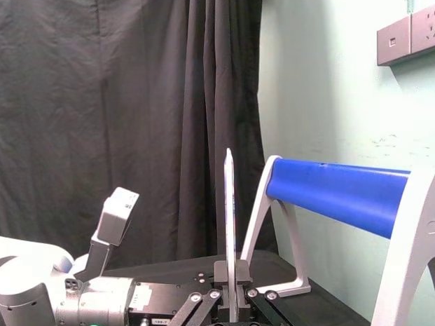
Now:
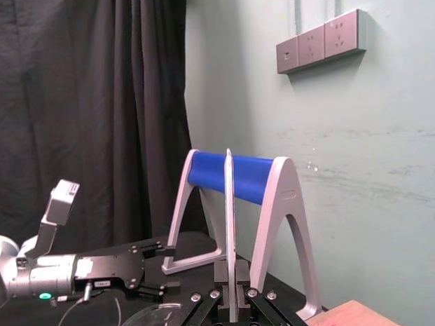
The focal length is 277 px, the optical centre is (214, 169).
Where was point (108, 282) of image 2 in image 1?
[168, 321]
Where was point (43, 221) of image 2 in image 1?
[93, 238]
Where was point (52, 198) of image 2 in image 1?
[105, 211]
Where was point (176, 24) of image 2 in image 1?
[251, 22]
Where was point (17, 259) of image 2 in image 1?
[66, 281]
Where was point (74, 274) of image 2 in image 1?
[129, 305]
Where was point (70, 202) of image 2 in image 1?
[125, 216]
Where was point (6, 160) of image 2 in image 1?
[83, 163]
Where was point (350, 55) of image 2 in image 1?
out of view
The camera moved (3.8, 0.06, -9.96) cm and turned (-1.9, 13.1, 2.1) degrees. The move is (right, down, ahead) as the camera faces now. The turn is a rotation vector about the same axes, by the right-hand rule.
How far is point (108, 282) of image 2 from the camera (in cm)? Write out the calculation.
Match in image 1: (168, 321)
Lens distortion: small
Without the rotation = (168, 321) rotated by (1.9, -13.1, -2.1) degrees = (107, 321)
Disparity in y = 321 - 282 = 39 px
Pixels from centre = 321 - 169 = 152 px
Depth = (focal length × move down - pixels from centre × move ahead) / disparity = (277 × 0.06 - 152 × (-9.96)) / 39 = (16.62 - (-1513.92)) / 39 = 1530.54 / 39 = 39.2 cm
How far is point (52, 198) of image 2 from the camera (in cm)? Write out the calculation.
Match in image 1: (105, 211)
Lens distortion: small
Without the rotation = (105, 211) rotated by (1.9, -13.1, -2.1) degrees = (26, 212)
Disparity in x = 26 - 52 = -26 px
Pixels from centre = 26 - 214 = -188 px
Depth = (focal length × move right - pixels from centre × move ahead) / disparity = (277 × 3.8 - (-188) × (-9.96)) / (-26) = (1052.6 - 1872.48) / (-26) = -819.88 / (-26) = 31.5 cm
